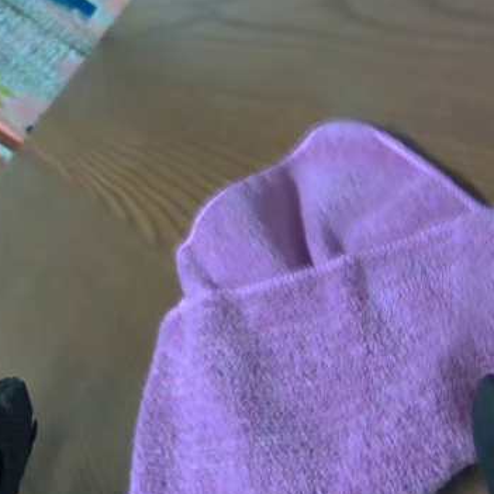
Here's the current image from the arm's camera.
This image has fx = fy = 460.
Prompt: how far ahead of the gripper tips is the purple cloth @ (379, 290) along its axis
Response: Approximately 11.6 cm

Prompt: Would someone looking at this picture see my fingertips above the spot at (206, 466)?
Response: Yes

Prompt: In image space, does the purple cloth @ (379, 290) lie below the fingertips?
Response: No

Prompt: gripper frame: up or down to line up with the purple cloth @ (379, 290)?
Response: Down

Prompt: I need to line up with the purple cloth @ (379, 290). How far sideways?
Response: 6.3 cm to the right

